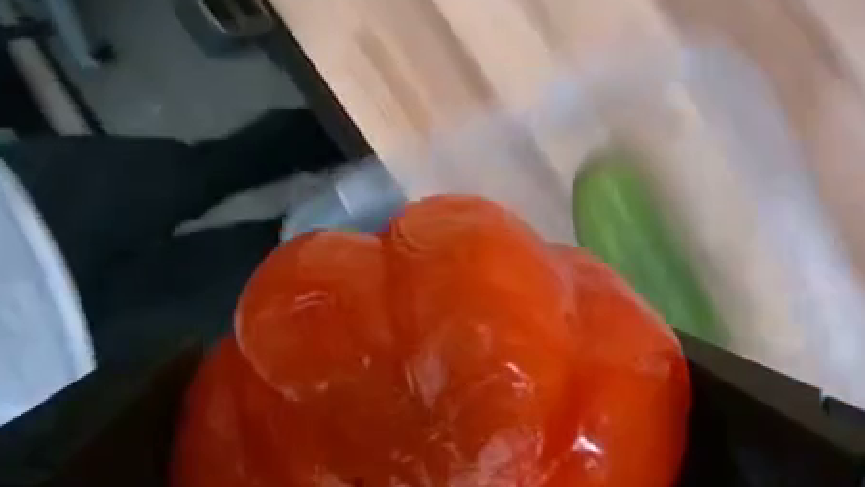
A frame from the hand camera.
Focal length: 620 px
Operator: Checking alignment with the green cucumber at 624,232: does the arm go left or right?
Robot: right
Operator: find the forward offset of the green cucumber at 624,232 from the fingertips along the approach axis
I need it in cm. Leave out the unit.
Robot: 20.1
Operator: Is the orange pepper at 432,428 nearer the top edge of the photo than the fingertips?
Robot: no
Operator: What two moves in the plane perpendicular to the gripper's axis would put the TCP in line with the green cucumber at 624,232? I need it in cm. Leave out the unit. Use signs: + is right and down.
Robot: 11.7, 5.1
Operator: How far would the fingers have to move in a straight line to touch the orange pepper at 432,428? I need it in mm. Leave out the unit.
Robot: 37
